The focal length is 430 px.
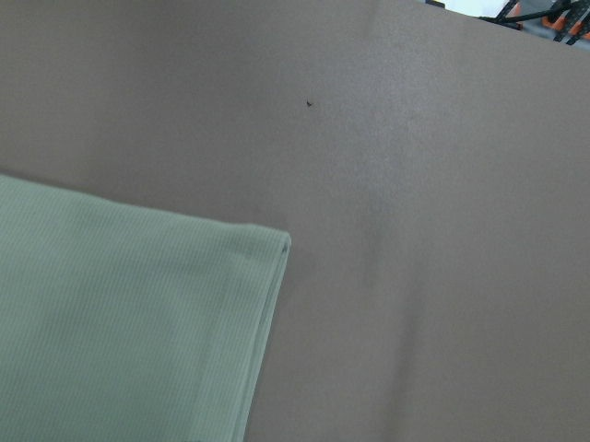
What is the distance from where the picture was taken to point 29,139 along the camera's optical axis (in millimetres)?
222

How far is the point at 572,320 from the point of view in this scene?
242mm

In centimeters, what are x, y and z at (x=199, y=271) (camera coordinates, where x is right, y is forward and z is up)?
(-5.0, 22.2, -2.7)

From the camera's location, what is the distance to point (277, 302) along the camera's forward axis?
22.5 cm

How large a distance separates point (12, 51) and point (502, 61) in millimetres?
279

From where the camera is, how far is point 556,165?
25.3 centimetres

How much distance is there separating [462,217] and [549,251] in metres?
0.056

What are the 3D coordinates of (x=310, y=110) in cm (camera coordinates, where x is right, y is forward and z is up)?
(0.8, 24.1, 6.2)

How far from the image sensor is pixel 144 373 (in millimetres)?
213

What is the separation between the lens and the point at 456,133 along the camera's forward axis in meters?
0.249

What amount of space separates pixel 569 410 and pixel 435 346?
84mm

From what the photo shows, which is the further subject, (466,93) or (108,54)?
(466,93)

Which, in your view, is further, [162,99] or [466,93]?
[466,93]

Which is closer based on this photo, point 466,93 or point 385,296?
point 385,296

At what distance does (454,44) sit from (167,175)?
18.5 cm

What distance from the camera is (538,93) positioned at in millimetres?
258

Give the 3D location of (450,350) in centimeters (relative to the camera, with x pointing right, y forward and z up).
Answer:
(8.4, 23.3, -7.1)

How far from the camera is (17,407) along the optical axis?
0.204 m

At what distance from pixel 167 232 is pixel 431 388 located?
0.163 m

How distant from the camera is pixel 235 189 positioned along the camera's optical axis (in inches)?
9.08
